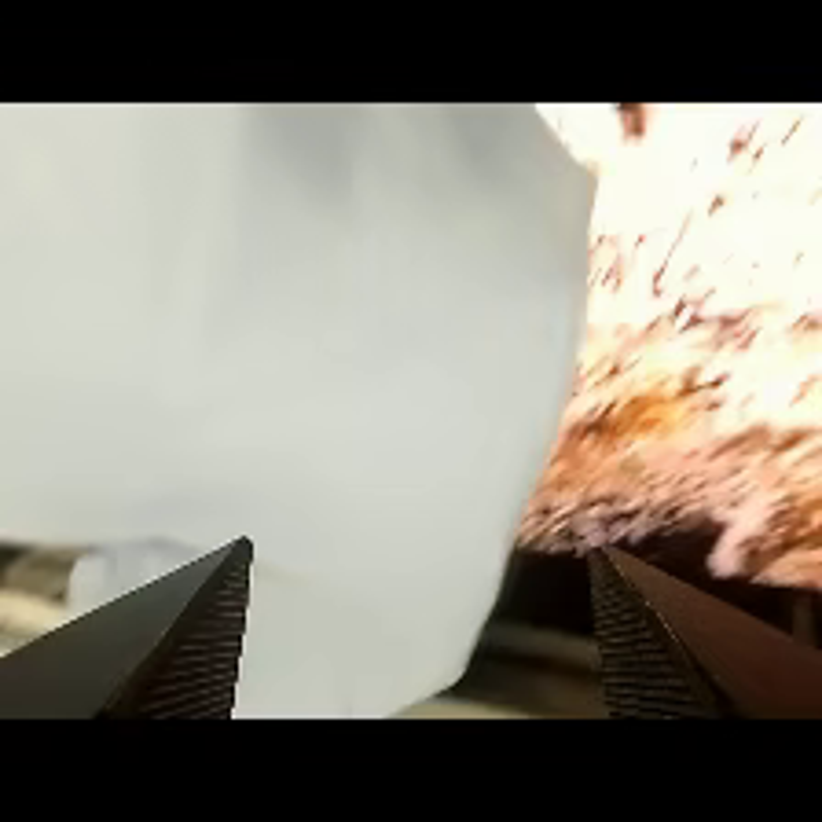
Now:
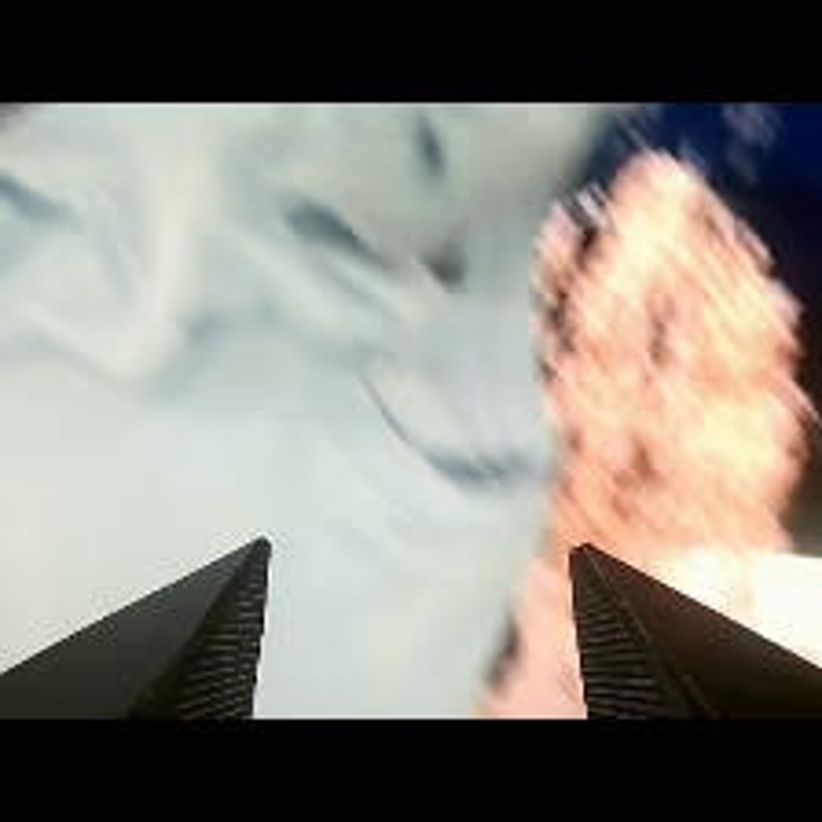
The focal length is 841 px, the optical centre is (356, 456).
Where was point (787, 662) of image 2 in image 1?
on the gripper
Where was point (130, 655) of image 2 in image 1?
on the gripper
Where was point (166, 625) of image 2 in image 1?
on the gripper
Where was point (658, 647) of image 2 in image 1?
on the gripper
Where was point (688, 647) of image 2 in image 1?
on the gripper
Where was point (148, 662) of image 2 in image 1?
on the gripper
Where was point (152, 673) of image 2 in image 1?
on the gripper
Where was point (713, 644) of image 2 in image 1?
on the gripper
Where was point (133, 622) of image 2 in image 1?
on the gripper
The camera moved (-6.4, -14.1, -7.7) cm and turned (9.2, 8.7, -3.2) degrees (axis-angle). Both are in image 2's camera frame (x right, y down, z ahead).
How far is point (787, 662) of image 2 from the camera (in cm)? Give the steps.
Same point in image 1: it moves with the camera, so can't triangulate
Estimated depth ≈ 11.9 cm
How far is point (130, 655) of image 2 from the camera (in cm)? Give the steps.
Same point in image 1: it moves with the camera, so can't triangulate
Estimated depth ≈ 12.2 cm
